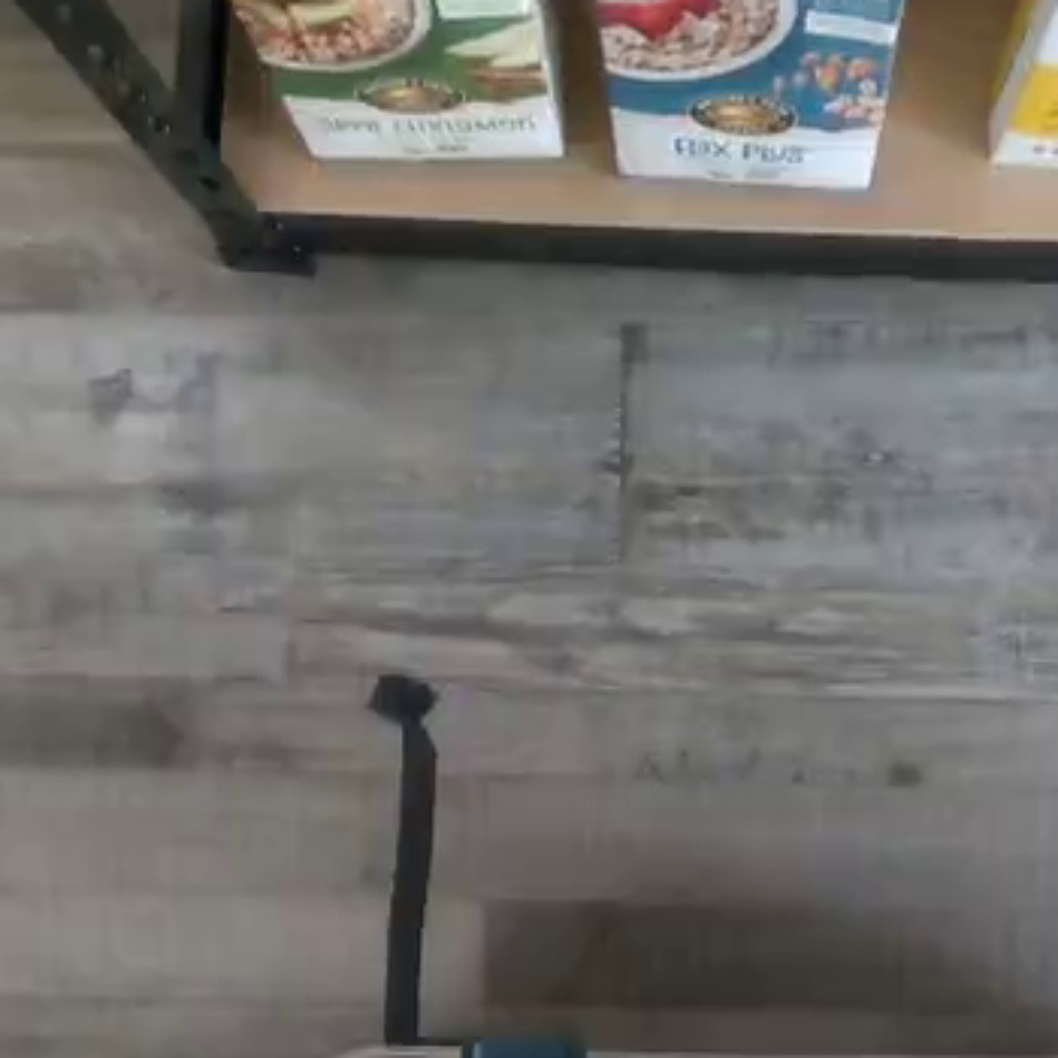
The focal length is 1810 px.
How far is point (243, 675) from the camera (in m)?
0.986
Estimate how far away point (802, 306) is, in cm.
98.7
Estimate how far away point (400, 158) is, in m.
0.909
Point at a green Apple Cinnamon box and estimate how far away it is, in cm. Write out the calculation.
Position in the image: (397, 58)
Edge pixels: (261, 60), (554, 60)
Apparent span = 554 − 261 = 293 px
Actual span ≈ 12.8 cm
Distance from the camera = focal length × actual span / apparent span = 1810 × 12.8 / 293 = 79.1 cm
